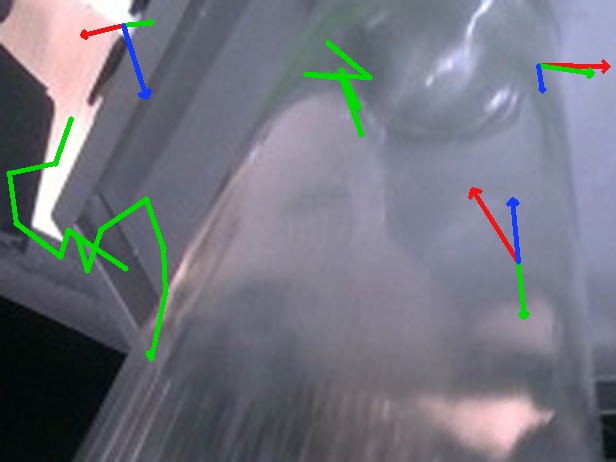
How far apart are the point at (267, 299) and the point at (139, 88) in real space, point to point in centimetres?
About 15.9 centimeters

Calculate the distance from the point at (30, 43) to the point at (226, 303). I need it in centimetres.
About 35.7 centimeters

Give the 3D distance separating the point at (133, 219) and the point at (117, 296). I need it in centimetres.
About 3.4 centimeters

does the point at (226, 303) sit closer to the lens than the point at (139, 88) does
Yes

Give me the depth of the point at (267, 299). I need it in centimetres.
About 10.1 centimeters

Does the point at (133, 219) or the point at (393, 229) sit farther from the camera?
The point at (133, 219)

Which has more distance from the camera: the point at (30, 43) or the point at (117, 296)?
The point at (30, 43)

